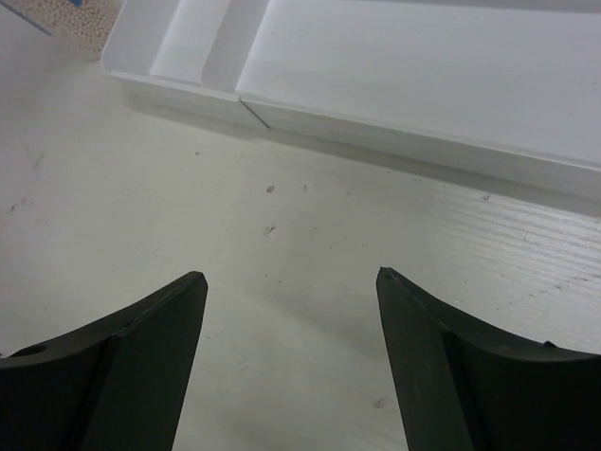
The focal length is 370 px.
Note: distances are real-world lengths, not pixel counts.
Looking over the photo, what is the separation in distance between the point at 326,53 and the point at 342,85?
28mm

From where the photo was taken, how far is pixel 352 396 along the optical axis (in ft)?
0.666

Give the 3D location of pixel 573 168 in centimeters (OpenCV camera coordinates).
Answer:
(11.6, -2.4, 15.7)

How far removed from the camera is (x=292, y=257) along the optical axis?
0.762 feet

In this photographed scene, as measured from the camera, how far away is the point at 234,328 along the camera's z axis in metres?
0.238

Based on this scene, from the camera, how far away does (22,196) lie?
1.140 feet

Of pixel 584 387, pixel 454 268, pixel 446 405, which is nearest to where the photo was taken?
pixel 584 387

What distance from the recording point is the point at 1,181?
0.365m

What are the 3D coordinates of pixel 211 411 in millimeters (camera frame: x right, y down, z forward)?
(-56, 118, 233)

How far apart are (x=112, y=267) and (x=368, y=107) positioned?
223 mm

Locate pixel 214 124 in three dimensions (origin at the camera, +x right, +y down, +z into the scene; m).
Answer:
(-0.063, -0.074, 0.275)

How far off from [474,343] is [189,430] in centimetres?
22.3

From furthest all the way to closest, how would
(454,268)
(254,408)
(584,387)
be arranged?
(254,408)
(454,268)
(584,387)

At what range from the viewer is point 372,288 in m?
0.210

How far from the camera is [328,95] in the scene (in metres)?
0.242

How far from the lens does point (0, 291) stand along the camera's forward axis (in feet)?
1.094

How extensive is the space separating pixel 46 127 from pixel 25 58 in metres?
0.101

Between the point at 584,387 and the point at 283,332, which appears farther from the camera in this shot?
the point at 283,332

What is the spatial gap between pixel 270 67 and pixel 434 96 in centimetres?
11.5

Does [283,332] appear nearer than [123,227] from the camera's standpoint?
Yes

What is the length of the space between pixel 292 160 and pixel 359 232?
67 millimetres

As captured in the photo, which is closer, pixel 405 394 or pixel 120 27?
pixel 405 394

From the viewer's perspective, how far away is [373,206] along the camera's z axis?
21.9 centimetres
